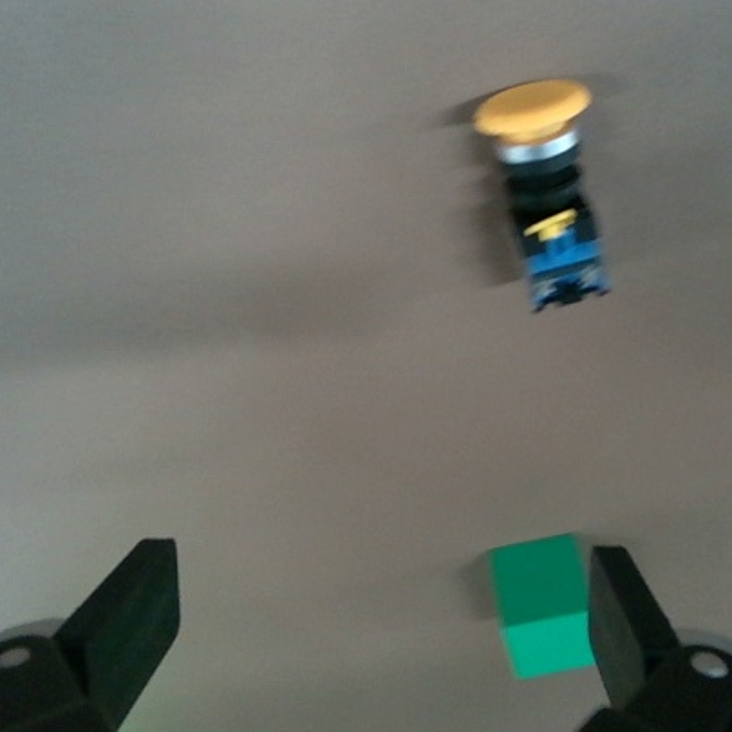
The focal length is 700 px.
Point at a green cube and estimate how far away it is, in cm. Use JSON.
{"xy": [541, 582], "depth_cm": 37.0}
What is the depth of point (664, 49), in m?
0.25
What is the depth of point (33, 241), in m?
0.28
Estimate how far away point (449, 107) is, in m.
0.26
